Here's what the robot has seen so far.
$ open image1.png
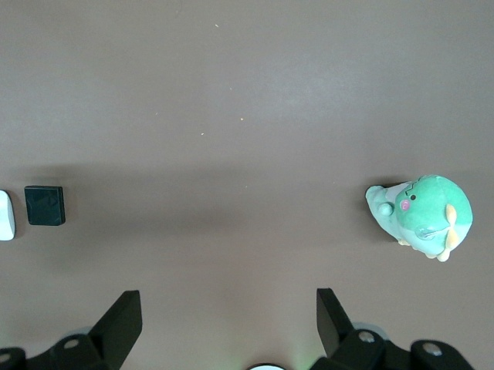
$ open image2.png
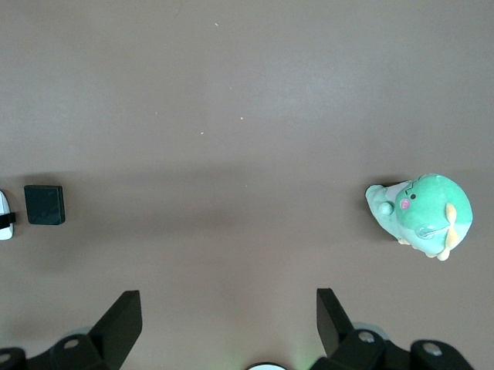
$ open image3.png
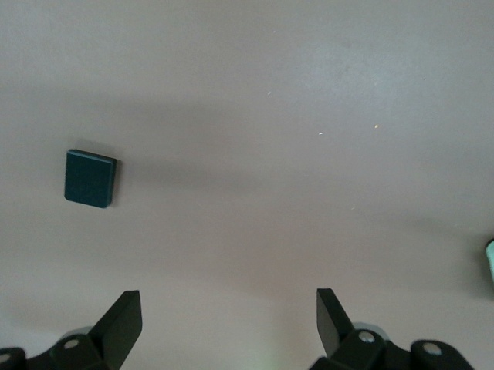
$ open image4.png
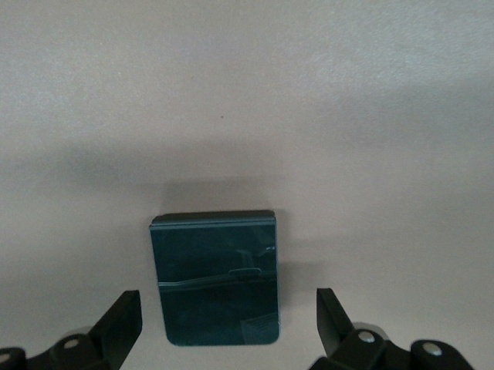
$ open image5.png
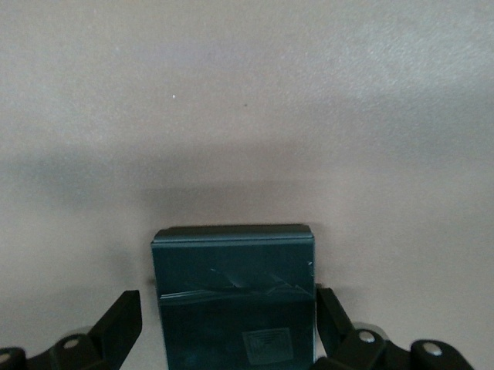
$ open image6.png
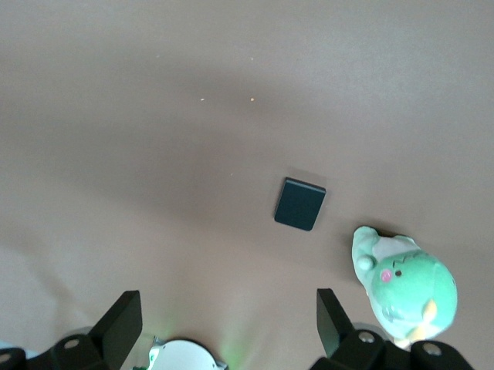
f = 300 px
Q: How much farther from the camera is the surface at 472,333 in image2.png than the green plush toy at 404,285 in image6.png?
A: 28.7 centimeters
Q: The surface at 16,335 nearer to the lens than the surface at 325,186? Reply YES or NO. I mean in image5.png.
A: NO
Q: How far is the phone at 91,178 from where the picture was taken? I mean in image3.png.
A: ~46.5 centimeters
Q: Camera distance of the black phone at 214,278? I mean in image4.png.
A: ~17.0 centimeters
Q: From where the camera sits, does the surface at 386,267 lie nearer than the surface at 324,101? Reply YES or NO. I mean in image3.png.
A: NO
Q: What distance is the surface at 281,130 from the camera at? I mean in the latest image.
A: ~49.2 centimeters
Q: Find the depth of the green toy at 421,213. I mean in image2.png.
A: ~44.1 centimeters
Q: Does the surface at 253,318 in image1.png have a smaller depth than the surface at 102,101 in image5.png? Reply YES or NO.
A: NO
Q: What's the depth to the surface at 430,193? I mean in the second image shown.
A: ~43.7 centimeters
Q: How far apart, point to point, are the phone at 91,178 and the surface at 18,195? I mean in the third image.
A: ~14.5 centimeters
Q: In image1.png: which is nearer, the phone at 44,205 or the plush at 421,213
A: The plush
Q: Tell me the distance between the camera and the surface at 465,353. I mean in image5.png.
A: ~14.8 centimeters
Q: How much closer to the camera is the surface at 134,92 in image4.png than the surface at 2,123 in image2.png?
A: 44.0 centimeters
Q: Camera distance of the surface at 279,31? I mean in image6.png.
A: ~44.1 centimeters
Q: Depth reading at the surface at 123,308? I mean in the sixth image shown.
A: ~12.9 centimeters
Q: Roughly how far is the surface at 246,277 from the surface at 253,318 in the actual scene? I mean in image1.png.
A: ~10.3 centimeters
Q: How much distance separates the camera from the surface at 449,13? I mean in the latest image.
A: ~39.9 centimeters
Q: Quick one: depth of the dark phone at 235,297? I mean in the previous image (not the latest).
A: ~13.0 centimeters
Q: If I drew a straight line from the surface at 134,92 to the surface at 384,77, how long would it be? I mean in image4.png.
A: ~13.4 centimeters
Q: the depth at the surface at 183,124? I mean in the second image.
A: ~59.1 centimeters
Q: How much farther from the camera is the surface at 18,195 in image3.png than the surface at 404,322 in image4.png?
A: 30.3 centimeters
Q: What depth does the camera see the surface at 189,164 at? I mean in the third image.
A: ~47.2 centimeters
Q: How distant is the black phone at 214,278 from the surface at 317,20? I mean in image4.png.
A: ~15.0 centimeters
